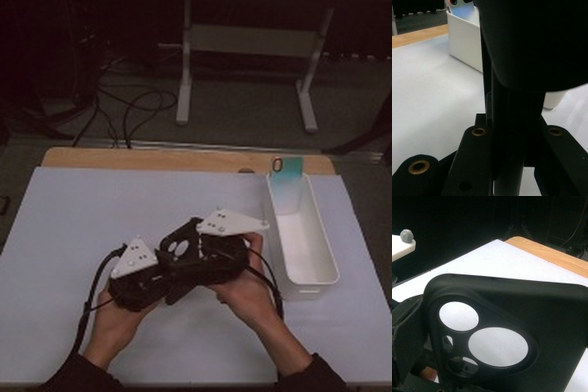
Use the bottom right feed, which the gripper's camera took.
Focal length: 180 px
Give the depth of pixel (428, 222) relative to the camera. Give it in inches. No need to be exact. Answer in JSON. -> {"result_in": 41}
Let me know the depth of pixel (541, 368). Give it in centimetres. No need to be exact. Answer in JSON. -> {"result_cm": 9}
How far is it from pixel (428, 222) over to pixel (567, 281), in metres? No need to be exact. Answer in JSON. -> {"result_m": 0.93}
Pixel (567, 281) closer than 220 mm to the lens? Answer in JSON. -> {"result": false}
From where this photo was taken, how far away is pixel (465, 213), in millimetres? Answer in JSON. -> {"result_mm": 1212}
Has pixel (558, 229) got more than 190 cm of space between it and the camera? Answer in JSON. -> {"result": false}
